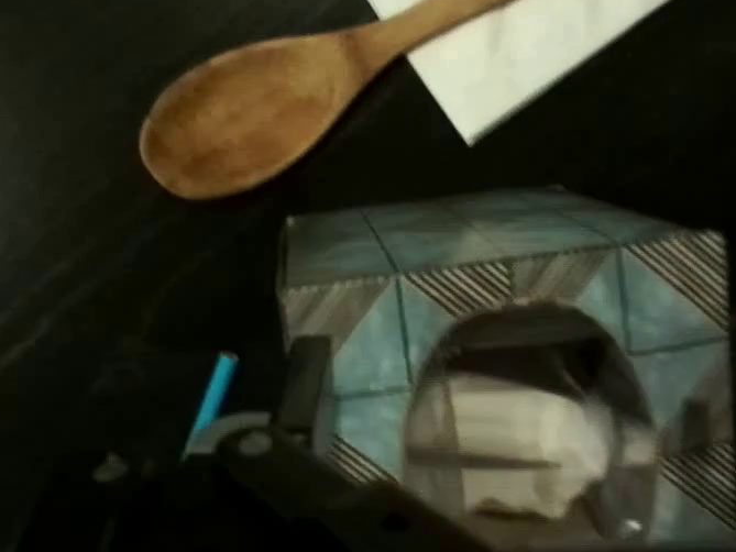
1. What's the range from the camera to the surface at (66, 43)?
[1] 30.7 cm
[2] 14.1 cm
[1] 30.7 cm
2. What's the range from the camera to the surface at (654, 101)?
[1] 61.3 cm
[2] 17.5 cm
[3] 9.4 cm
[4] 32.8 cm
[4] 32.8 cm
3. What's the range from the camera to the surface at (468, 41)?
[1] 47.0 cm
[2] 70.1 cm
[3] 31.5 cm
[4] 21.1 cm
[3] 31.5 cm
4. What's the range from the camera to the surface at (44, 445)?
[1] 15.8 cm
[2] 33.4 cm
[2] 33.4 cm
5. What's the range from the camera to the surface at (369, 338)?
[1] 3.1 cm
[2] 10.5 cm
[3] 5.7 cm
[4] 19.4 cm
[4] 19.4 cm
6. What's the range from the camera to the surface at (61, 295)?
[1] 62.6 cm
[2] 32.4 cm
[2] 32.4 cm
